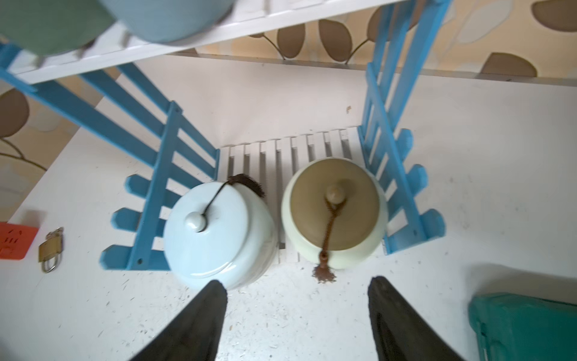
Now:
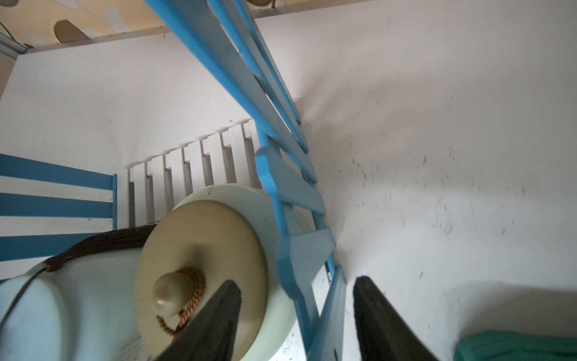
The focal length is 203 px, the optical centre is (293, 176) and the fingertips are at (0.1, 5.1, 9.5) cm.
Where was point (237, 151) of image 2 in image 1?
[319, 149]
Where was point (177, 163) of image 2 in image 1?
[271, 150]
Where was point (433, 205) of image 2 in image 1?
[456, 209]
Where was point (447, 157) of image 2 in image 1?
[467, 180]
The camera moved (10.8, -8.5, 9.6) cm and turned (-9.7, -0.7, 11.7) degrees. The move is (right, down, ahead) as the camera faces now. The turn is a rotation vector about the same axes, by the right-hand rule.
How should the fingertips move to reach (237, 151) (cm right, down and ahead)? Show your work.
In image 1: (319, 149)
Lens distortion: small
With the camera's turn undone = (319, 149) rotated by (9.7, 0.7, -11.7) degrees = (313, 108)
Shift in x = 313 - 237 = 76 px
Pixels from centre = 313 - 293 = 20 px
Depth = (focal length * move right - pixels from centre * move ahead) / shift = (203 * 10.8 - 20 * 9.6) / 76 = (2192.4 - 192) / 76 = 2000.4 / 76 = 26.3 cm
Right of the camera = (x - centre x) * depth / focal length = (237 - 293) * 26.3 / 203 = -7.3 cm
Down from the camera = (y - centre y) * depth / focal length = (151 - 176) * 26.3 / 203 = -3.2 cm
From the fingertips = (right, down, depth) - fingertips = (-7.3, -3.2, 26.3) - (0.1, 5.1, 9.5) = (-7.4, -8.3, 16.8) cm
Between the fingers? no
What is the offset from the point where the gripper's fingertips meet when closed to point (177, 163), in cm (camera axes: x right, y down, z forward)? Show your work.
In image 1: (271, 150)
Lens distortion: small
With the camera's turn undone = (271, 150) rotated by (9.7, 0.7, -11.7) degrees = (264, 119)
Shift in x = 264 - 177 = 87 px
Pixels from centre = 264 - 293 = -29 px
Depth = (focal length * move right - pixels from centre * move ahead) / shift = (203 * 10.8 - (-29) * 9.6) / 87 = (2192.4 - (-278.4)) / 87 = 2470.8 / 87 = 28.4 cm
Right of the camera = (x - centre x) * depth / focal length = (177 - 293) * 28.4 / 203 = -16.2 cm
Down from the camera = (y - centre y) * depth / focal length = (163 - 176) * 28.4 / 203 = -1.8 cm
From the fingertips = (right, down, depth) - fingertips = (-16.2, -1.8, 28.4) - (0.1, 5.1, 9.5) = (-16.3, -6.9, 18.9) cm
Between the fingers? no
